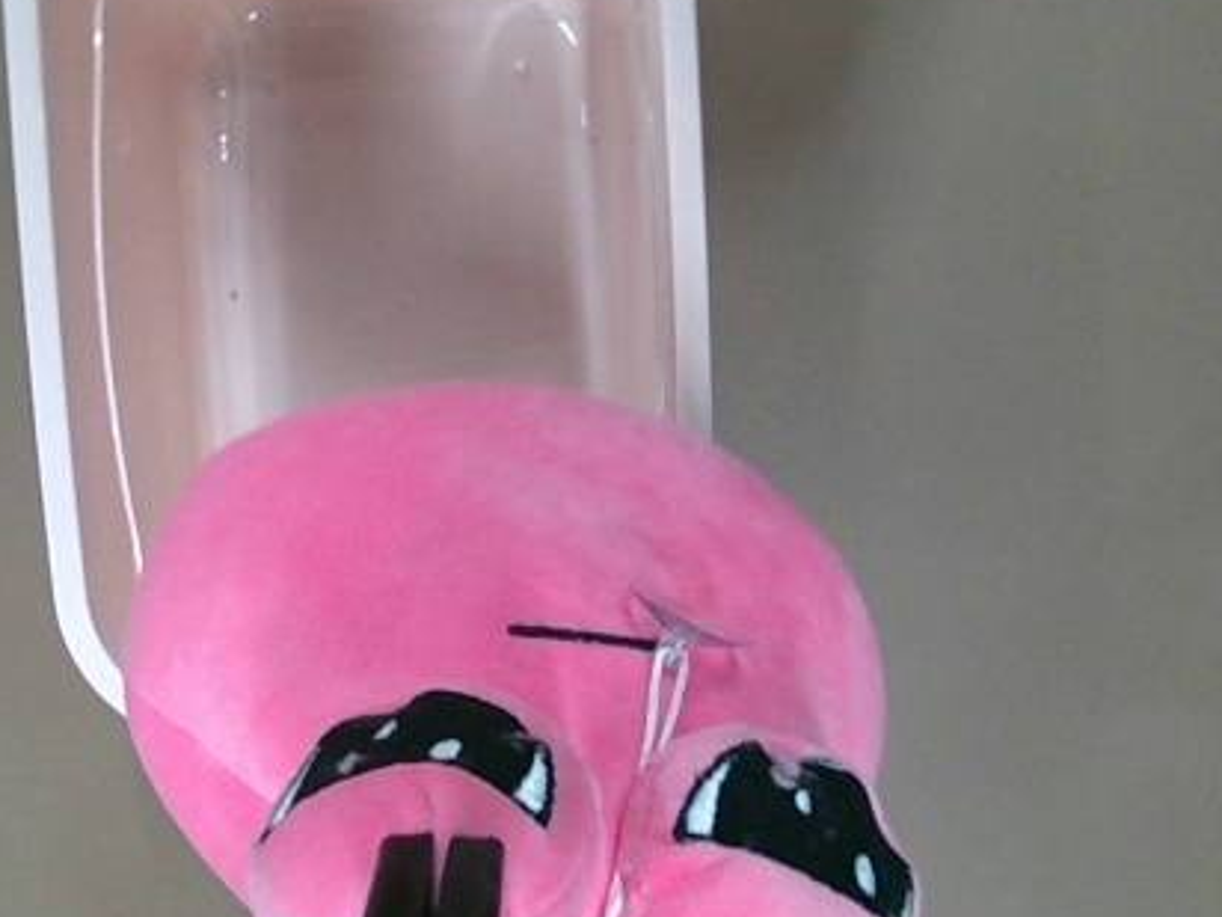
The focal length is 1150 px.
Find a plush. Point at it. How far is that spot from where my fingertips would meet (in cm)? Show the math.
Where the fingertips would meet: pixel (441, 900), depth: about 16.4 cm
Plush: pixel (526, 618), depth: about 20.5 cm
Ahead = object depth - fingertip depth = 20.5 - 16.4 = 4.1 cm
Right of the fingertips: about 1.2 cm
Down from the fingertips: about -3.6 cm
Total distance = sqrt(ahead^2 + right^2 + down^2) = sqrt(4.1^2 + 1.2^2 + (-3.6)^2) = 5.6 cm
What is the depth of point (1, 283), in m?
0.536
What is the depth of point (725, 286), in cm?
53.0
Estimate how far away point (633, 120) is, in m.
0.503
